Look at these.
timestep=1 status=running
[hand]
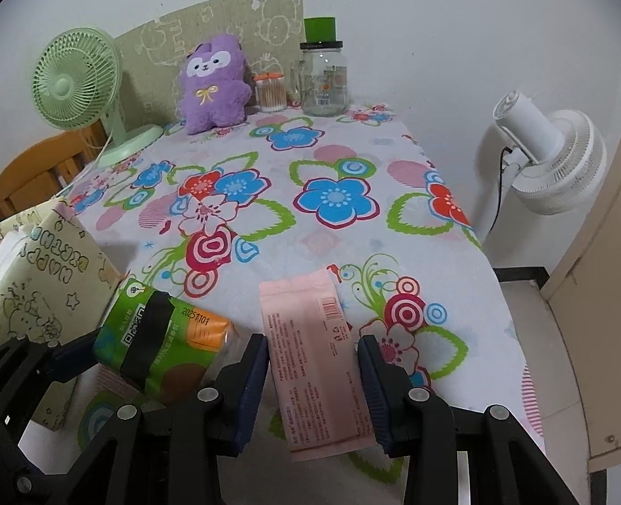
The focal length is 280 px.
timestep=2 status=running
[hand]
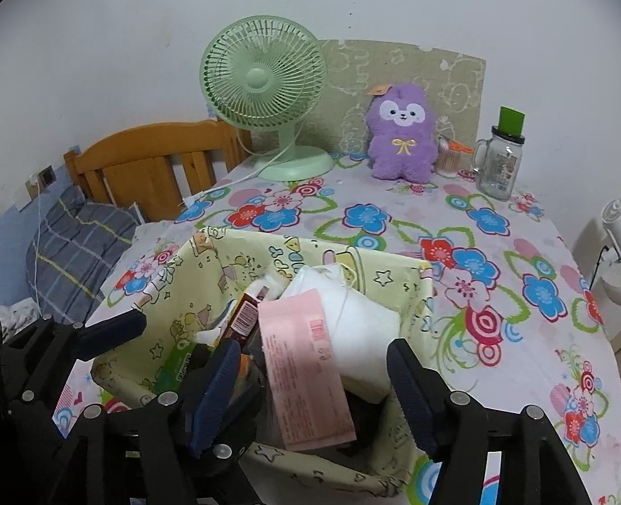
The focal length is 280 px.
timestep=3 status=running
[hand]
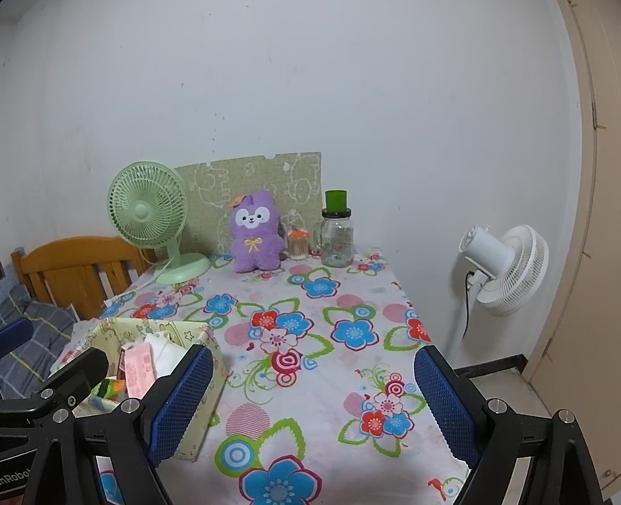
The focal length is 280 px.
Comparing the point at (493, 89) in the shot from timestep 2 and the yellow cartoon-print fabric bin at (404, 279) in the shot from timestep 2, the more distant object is the point at (493, 89) in the shot from timestep 2.
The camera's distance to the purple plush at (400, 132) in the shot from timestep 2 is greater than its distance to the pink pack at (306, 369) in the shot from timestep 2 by 327 mm.
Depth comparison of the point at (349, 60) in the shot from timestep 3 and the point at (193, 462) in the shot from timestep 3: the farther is the point at (349, 60) in the shot from timestep 3.
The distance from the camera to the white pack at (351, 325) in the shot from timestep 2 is 167 mm.
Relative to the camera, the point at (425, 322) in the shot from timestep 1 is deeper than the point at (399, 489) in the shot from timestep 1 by 68 mm.
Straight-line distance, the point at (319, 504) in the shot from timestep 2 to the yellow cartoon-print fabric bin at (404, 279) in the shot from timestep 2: 181 mm.
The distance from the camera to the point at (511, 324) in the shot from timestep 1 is 152 mm.
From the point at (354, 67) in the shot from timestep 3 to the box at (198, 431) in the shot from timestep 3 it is 855 mm.
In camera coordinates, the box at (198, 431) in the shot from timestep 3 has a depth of 247 mm.
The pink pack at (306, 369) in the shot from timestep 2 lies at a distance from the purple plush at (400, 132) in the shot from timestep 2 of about 472 mm.
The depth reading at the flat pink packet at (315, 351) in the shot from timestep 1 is 115 mm.
